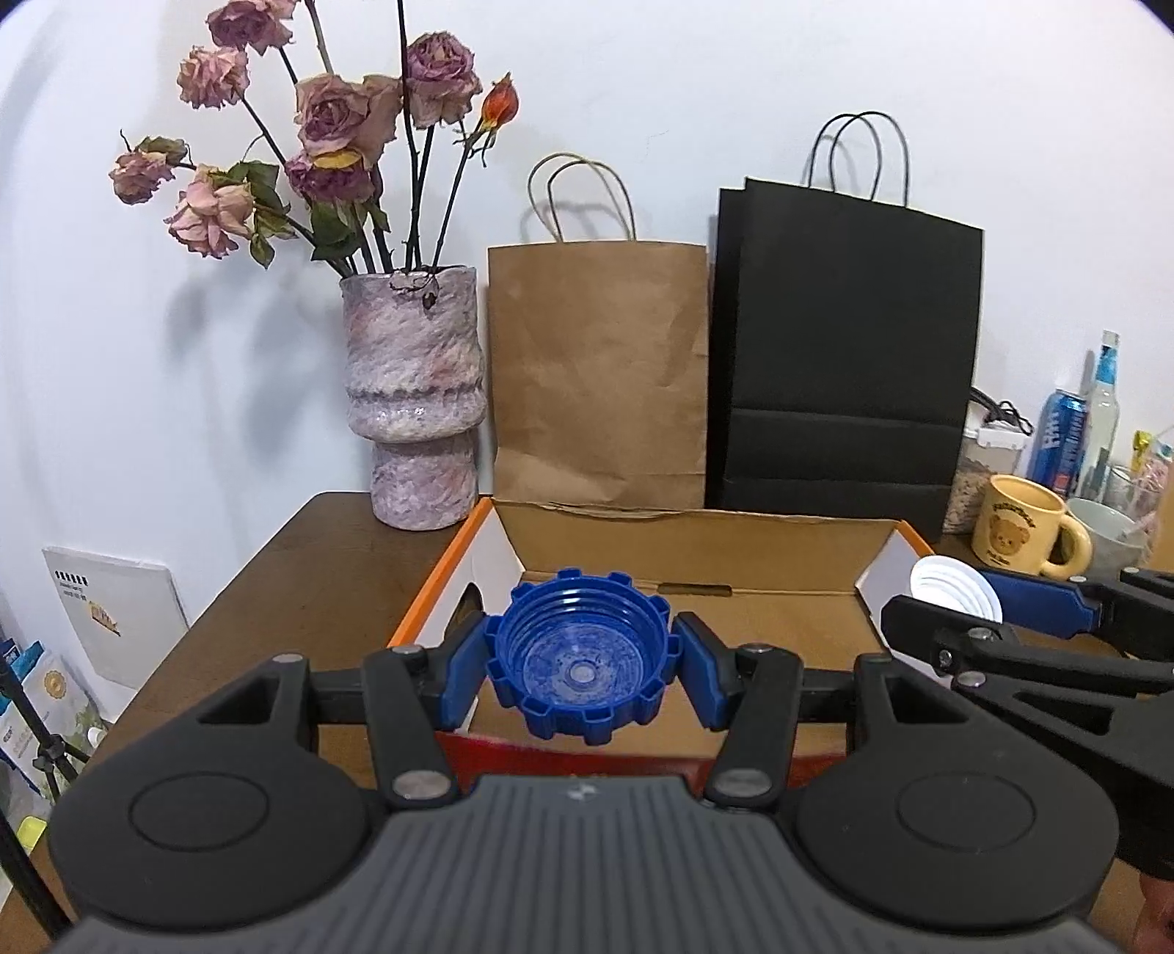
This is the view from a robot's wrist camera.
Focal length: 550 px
the black paper bag at pixel (843,359) / the brown paper bag at pixel (599,373) distance (centimetres) ... 22
gripper opening for the blue ribbed cap at pixel (582,656) (centimetres) ... 5
greater camera distance (the dark wooden table at pixel (308,559), the blue ribbed cap at pixel (582,656)) ... dark wooden table
farther from viewpoint the brown paper bag at pixel (599,373) vs the open cardboard box at pixel (734,548) ... brown paper bag
